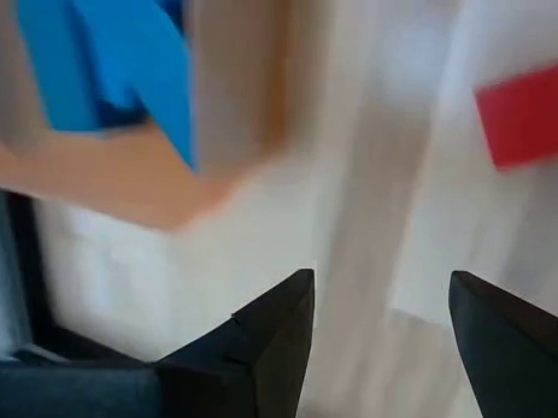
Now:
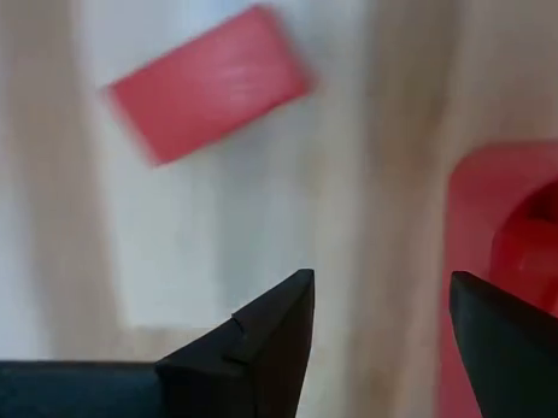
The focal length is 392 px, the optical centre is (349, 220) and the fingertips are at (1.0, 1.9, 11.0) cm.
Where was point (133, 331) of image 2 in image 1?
[390, 314]
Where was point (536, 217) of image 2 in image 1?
out of view
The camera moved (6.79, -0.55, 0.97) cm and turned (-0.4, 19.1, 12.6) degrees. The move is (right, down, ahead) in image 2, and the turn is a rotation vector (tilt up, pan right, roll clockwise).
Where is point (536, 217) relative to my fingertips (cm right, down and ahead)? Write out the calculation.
In image 1: out of view, so can't triangulate
Estimated depth: about 15.9 cm
Right of the camera = (x - centre x) * depth / focal length = (536 - 349) * 15.9 / 392 = 7.6 cm
Down from the camera = (y - centre y) * depth / focal length = (217 - 220) * 15.9 / 392 = -0.1 cm
Offset = (right, down, depth) - fingertips = (7.6, -0.1, 15.9) - (1.0, 1.9, 11.0) = (6.6, -2.0, 4.9) cm
Is that point where the fingertips would close? no
